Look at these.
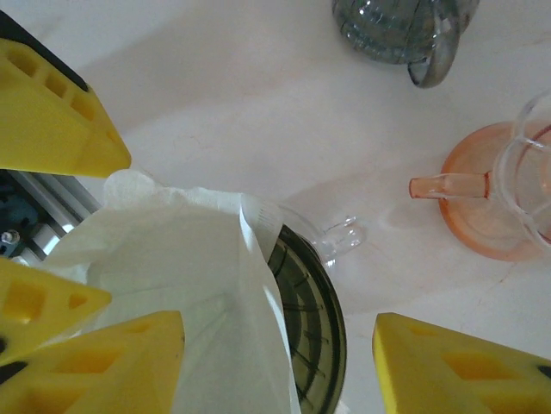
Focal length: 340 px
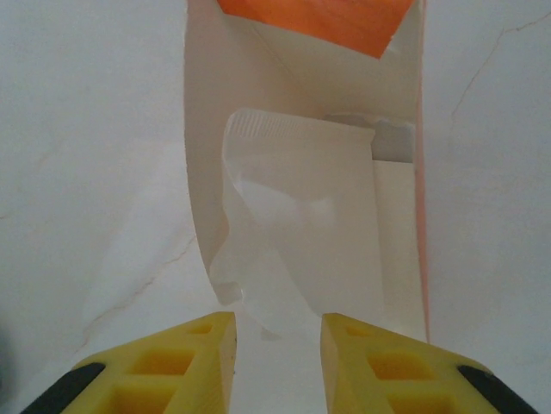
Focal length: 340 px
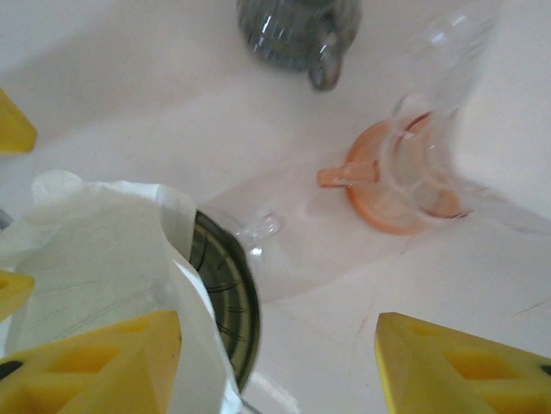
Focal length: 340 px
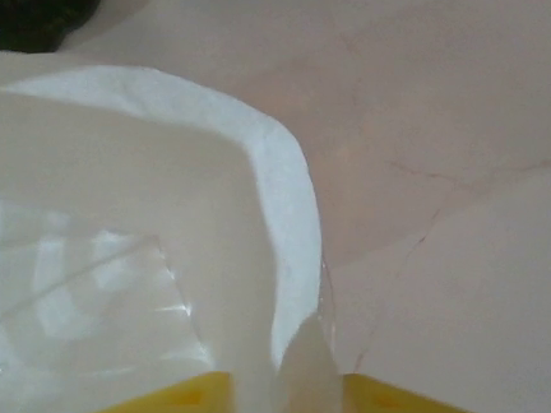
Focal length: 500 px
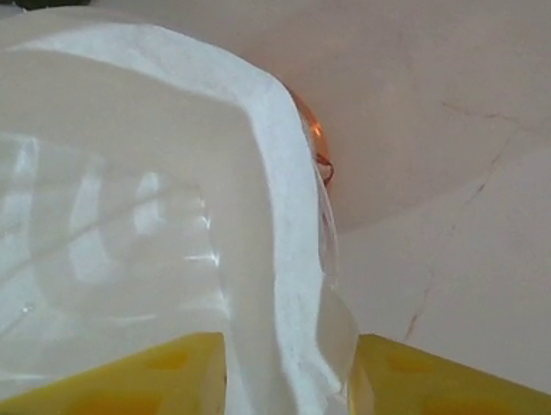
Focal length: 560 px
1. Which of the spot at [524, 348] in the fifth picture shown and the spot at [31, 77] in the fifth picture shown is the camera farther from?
spot at [524, 348] in the fifth picture shown
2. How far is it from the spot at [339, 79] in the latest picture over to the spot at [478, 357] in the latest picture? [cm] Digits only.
15.3
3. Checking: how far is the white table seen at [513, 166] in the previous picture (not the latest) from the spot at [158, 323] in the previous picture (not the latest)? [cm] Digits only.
19.8
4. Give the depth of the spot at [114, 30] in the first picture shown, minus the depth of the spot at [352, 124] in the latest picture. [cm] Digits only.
4.1
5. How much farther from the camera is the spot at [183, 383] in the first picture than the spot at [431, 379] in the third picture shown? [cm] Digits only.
5.5
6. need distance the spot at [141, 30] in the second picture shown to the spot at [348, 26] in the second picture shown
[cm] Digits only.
19.9
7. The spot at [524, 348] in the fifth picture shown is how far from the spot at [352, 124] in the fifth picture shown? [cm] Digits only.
13.8
